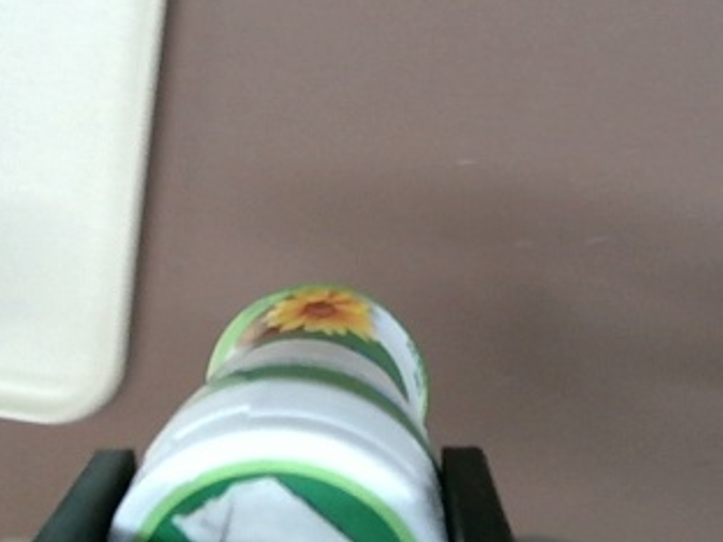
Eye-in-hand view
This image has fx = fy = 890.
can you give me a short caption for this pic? a gripper holds a white and green container with a yellow flower on it above a brown surface, next to a pale tray.
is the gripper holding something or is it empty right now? it looks like it's holding a white and green container between its two dark fingers.
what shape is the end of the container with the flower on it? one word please round
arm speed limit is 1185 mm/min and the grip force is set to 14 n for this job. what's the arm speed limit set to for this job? 1185 mm/min
how far is it point (151, 19) to the point near (289, 531)
Give it in centimetres. Don't use digits. twenty-eight centimetres
I want to know how far point (24, 305) is from the camera. Give it in centimetres. Don't use digits. forty centimetres
Report the point-to-point distance between point (410, 497) and point (24, 305). Give it in centimetres. Don't use digits. thirty-one centimetres
